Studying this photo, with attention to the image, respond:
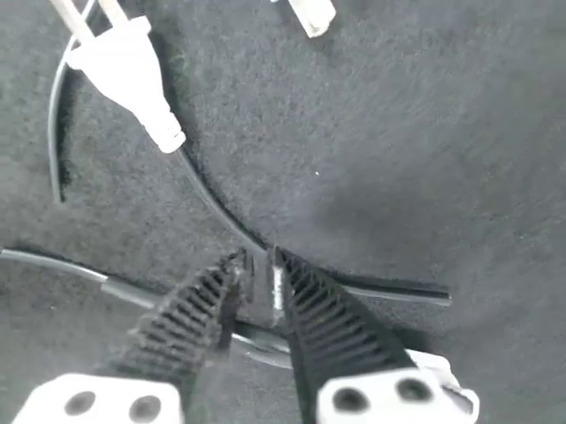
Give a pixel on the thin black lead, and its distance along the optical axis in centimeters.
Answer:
[208,199], 14.9 centimeters

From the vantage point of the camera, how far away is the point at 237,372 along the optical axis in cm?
19.0

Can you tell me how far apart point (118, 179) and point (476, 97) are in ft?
0.415

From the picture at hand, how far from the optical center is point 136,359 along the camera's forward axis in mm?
84

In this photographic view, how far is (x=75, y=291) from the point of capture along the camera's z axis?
0.172m

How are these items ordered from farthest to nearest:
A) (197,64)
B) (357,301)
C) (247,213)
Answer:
(247,213), (197,64), (357,301)

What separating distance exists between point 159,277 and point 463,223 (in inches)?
4.81

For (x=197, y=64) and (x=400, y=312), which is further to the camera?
(x=400, y=312)

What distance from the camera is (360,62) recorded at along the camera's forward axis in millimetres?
127

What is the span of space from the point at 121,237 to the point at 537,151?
15.5cm

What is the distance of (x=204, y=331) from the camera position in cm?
9.4

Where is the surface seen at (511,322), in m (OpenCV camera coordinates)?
(0.099, 0.050, 0.171)

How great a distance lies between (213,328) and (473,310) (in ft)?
0.400

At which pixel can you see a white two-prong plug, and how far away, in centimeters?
[125,71], 11.8 centimeters

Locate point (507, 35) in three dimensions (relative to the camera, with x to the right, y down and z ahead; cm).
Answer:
(7.0, -5.2, 12.2)

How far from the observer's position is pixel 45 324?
0.597ft

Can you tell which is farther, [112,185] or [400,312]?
[400,312]

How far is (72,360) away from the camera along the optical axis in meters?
0.191

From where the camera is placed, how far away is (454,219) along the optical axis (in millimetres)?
150
